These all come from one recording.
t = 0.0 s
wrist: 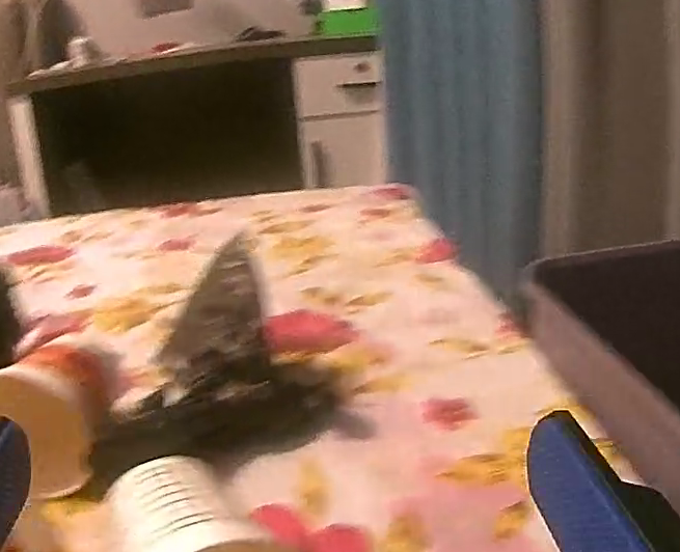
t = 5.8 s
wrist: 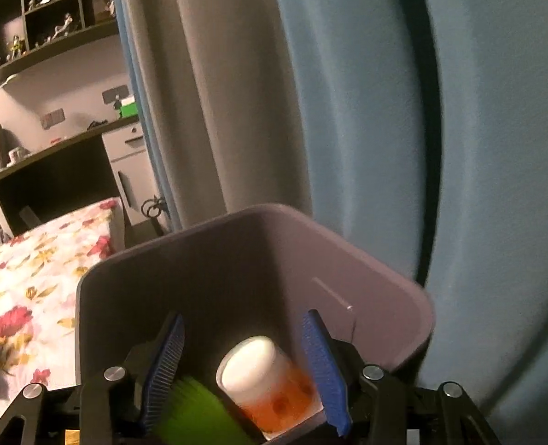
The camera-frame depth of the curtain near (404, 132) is 15.6 centimeters.
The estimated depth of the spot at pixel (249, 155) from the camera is 31.5 centimeters.
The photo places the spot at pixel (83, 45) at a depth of 130.2 centimeters.
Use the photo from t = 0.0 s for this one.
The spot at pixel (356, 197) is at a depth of 75.4 centimeters.
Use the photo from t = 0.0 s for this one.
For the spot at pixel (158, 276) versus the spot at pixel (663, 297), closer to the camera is the spot at pixel (663, 297).
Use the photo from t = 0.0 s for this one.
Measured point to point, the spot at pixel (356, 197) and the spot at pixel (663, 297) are 39.3 centimeters apart.
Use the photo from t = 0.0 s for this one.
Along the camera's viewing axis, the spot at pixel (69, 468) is 28.6 centimeters out.
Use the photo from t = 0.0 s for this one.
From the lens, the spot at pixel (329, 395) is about 36.2 centimeters away.
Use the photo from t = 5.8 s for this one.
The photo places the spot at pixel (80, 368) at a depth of 13.4 centimeters.
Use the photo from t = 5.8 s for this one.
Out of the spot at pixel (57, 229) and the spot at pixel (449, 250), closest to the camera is the spot at pixel (449, 250).
